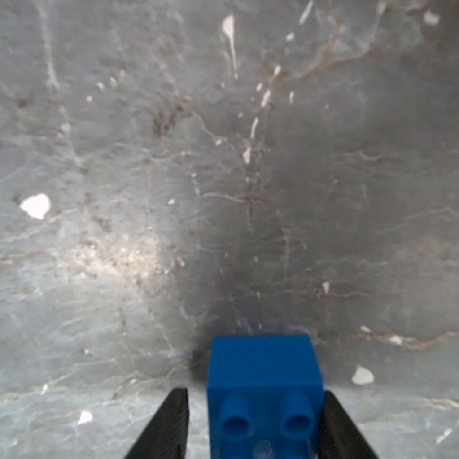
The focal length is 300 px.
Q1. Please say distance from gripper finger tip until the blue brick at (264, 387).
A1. 1.9 centimeters

